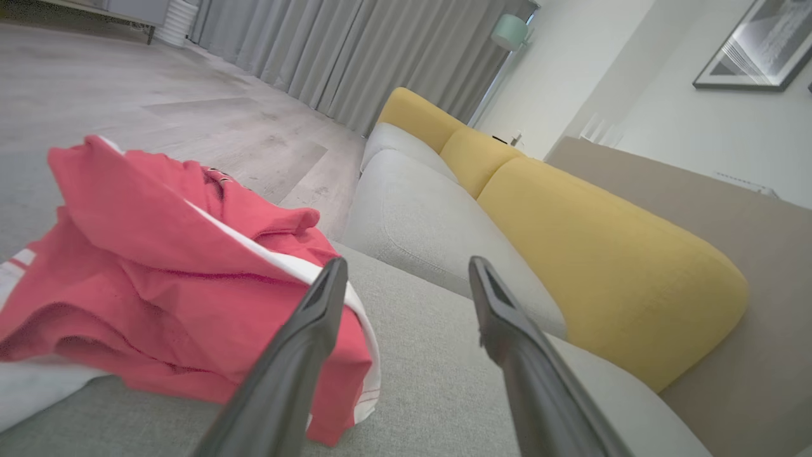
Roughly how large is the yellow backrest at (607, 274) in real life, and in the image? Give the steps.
Physical size ≈ 111.3 cm
Edges: (477, 199), (721, 340)
Size in pixels = √((721 - 477)² + (340 - 199)²) = 282 px
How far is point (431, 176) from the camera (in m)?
1.34
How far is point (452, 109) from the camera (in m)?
3.49
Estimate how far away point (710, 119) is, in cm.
133.3
